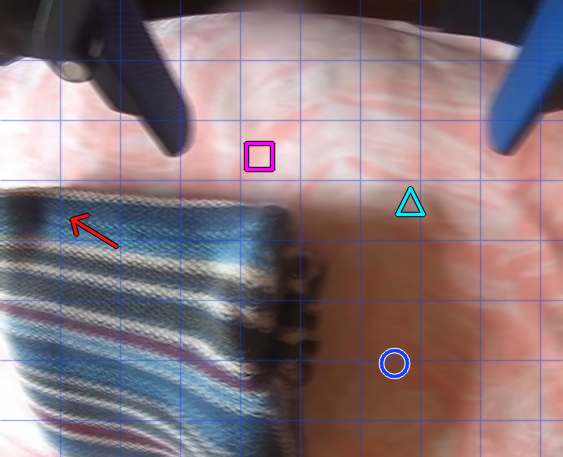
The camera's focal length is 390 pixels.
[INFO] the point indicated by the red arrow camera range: 23.0 cm.
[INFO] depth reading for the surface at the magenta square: 23.3 cm.
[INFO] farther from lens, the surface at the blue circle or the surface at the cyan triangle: The surface at the blue circle.
